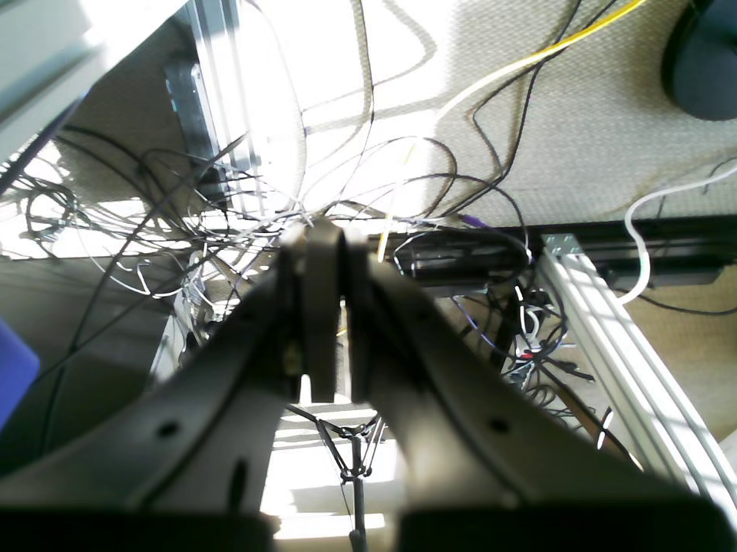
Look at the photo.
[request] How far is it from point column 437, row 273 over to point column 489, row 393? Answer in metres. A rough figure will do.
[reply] 0.72 m
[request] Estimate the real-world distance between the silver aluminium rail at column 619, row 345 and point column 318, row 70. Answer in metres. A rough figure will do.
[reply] 0.56 m
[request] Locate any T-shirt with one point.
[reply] T-shirt not found
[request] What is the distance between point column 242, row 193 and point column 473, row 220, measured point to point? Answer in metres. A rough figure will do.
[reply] 0.39 m
